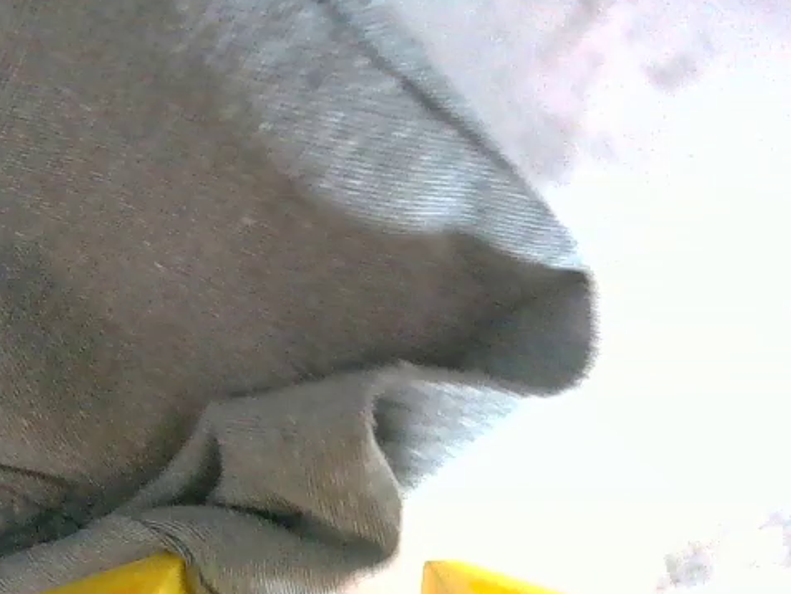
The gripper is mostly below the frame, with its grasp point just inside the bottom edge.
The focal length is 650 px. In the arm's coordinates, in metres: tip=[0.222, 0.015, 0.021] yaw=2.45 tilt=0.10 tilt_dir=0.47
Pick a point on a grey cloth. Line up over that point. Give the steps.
Grey cloth: at (123, 193)
Where the gripper would land: (309, 590)
Offset right in the picture ≈ -0.023 m
Offset up in the picture ≈ 0.053 m
Picture right, in the arm's axes = (cos(yaw), sin(yaw)) = (cos(2.45), sin(2.45)) = (-0.770, 0.638)
Picture up, in the arm's axes = (-sin(yaw), cos(yaw)) = (-0.638, -0.770)
Move = offset right × picture right + offset up × picture up = -0.023 × (-0.770, 0.638) + 0.053 × (-0.638, -0.770) = (-0.016, -0.055) m
Goal = tip + move = (0.222, 0.015) + (-0.016, -0.055) = (0.206, -0.040) m
Distance to move = √((-0.016)² + (-0.055)²) = 0.057 m
Already lined up (within 0.02 m)? 0.057 ≥ 0.02, so no
